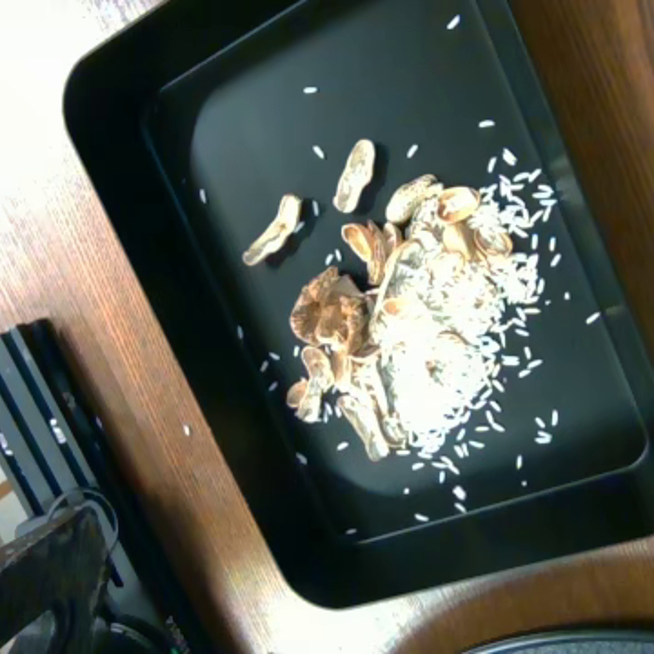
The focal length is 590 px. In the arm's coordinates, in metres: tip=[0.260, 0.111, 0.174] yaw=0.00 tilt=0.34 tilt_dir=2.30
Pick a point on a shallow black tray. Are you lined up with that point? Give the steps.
Shallow black tray: pixel (191, 117)
Where the gripper would land: (486, 326)
Error right in the image ≈ -0.144 m
Error up in the image ≈ 0.093 m
Image right, in the arm's axes = (cos(yaw), sin(yaw)) = (cos(0.00), sin(0.00)) = (1.000, 0.000)
Image up, in the arm's axes = (-sin(yaw), cos(yaw)) = (0.000, 1.000)
Move = error right × image right + error up × image up = -0.144 × (1.000, 0.000) + 0.093 × (0.000, 1.000) = (-0.144, 0.093) m
Goal = tip + move = (0.260, 0.111) + (-0.144, 0.093) = (0.116, 0.204) m
Distance to move = √((-0.144)² + 0.093²) = 0.171 m
Lined up (within 0.02 m)? 0.171 ≥ 0.02, so no
